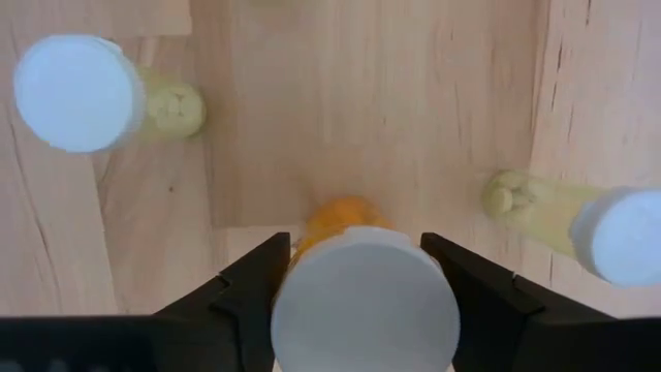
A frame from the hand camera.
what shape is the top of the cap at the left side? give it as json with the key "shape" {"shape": "round"}
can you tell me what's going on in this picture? a black gripper is over a light wooden surface, with an orange bottle with a white cap between its fingers. two pale yellow bottles with white caps are on either side, one to the left and one to the right.
closest to cam between point (233,47) and the white cap located at (360,295)? The white cap located at (360,295).
Need depth of point (593,305) from the camera. (in inches) 6.1 in.
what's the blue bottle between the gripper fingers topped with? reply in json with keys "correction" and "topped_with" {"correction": "the bottle between the fingers is orange, not blue", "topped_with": "a white cap"}
What is the distance between the camera and point (172,172)? (in inches) 5.3 in.
Point (264,85) — depth? (in inches) 5.2 in.
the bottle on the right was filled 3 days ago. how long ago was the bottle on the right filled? it was filled 3 days ago.
